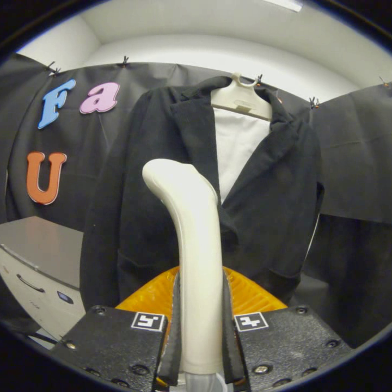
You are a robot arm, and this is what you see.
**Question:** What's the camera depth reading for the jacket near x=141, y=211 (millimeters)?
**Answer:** 256

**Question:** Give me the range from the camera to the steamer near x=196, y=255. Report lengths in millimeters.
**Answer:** 107

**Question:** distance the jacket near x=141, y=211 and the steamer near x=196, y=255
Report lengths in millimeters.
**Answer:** 171

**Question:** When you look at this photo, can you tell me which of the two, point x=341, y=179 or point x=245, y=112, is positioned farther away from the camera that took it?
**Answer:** point x=341, y=179

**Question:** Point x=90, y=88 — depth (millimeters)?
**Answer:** 633

